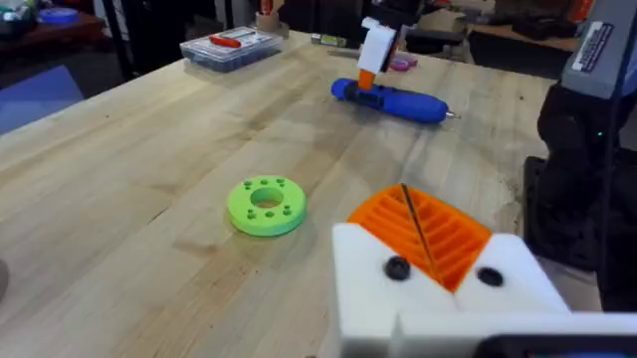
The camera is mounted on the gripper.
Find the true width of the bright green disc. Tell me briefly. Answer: The bright green disc is roughly 0.087m across.
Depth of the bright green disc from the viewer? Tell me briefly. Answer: The distance from the camera to the bright green disc is 0.435m.
